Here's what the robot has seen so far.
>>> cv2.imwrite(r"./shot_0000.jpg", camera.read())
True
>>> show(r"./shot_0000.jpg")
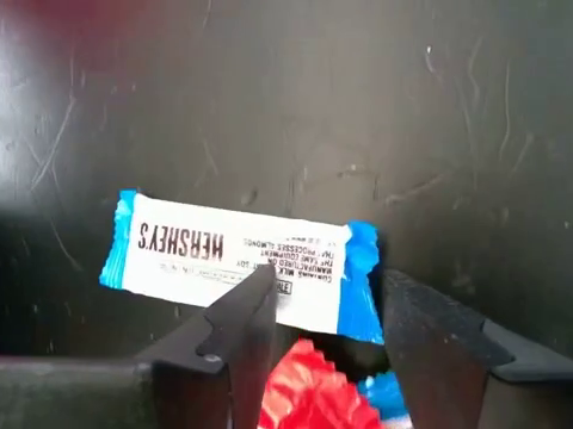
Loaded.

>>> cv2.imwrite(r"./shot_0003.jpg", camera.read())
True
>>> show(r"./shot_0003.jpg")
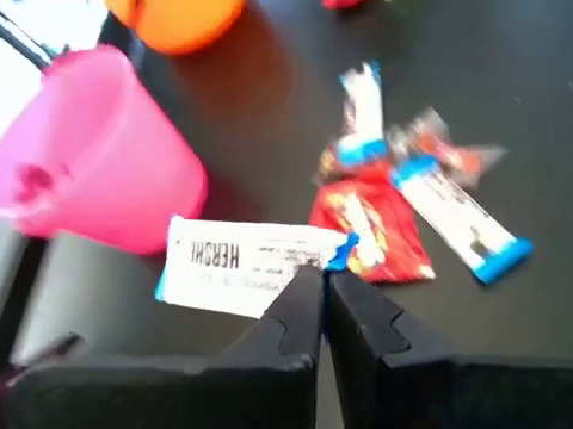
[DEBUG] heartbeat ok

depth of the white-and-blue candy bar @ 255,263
12.1 centimeters

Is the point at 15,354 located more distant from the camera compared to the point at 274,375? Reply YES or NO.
YES

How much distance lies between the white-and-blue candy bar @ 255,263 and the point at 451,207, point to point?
16.8 centimeters

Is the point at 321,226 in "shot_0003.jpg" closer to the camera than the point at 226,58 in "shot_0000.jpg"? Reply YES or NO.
NO

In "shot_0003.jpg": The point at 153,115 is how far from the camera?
28.4 centimeters

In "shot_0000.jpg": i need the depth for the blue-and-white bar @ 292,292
11.0 centimeters

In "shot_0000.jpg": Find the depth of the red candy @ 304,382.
10.4 centimeters

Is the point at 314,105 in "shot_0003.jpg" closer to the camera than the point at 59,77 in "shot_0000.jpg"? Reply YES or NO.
NO

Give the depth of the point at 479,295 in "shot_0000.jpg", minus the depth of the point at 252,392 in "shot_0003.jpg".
6.6 centimeters

